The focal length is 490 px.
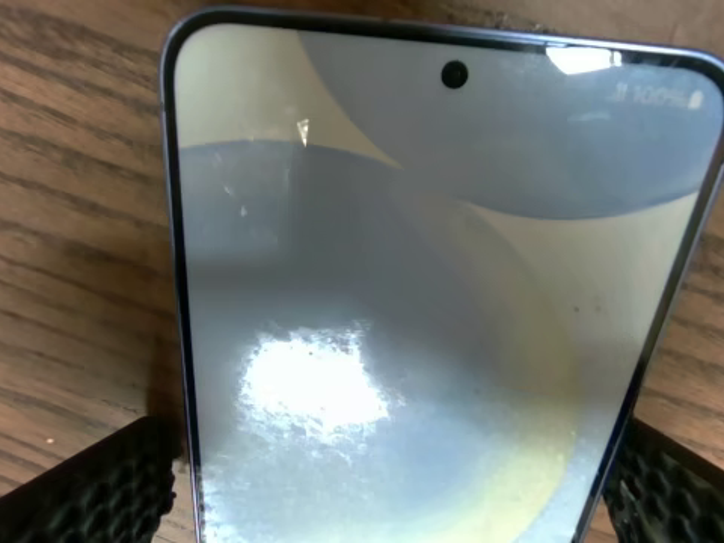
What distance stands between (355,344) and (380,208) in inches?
0.88

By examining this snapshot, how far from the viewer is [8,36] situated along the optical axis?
0.070 m

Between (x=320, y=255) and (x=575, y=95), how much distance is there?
4.0 cm

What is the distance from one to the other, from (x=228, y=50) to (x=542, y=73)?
39mm

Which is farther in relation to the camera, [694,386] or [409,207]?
[694,386]

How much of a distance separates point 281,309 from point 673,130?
0.195 ft

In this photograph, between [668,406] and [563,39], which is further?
[668,406]

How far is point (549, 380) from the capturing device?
3.05 inches

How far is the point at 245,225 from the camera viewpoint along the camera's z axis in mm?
70

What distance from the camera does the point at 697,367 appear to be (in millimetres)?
87

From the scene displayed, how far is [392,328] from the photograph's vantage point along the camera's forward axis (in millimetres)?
75

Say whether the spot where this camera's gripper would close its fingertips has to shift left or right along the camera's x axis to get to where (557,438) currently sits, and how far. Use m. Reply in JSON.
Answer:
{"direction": "right", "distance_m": 0.032}

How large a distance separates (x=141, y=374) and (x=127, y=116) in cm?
4.7

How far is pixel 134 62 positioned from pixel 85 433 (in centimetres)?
7.2

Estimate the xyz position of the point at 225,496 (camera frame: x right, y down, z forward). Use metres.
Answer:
(-0.026, 0.043, 0.093)

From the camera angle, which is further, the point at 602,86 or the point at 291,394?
the point at 291,394

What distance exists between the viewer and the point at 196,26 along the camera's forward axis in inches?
2.44

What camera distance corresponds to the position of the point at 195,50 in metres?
0.062

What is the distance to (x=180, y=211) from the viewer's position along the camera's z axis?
0.071 m

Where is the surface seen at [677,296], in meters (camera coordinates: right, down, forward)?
(0.054, 0.004, 0.081)

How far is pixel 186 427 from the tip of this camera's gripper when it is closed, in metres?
0.036

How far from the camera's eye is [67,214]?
0.080 meters

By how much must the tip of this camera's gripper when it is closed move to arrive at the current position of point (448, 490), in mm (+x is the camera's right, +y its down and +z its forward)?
(14, 6, -7)

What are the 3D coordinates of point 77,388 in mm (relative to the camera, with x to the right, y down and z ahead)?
(-54, 22, 94)
